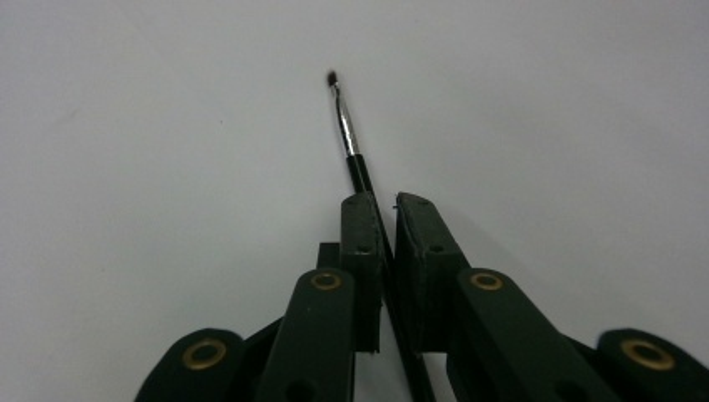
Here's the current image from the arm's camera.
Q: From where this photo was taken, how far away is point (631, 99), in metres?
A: 0.133 m.
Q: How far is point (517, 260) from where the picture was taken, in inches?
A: 4.4 in.
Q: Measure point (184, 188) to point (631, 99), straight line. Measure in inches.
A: 6.4 in.
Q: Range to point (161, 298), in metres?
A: 0.106 m.
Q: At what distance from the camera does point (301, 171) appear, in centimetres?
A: 12.1 cm.
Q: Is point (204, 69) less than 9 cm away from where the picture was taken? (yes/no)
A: No.
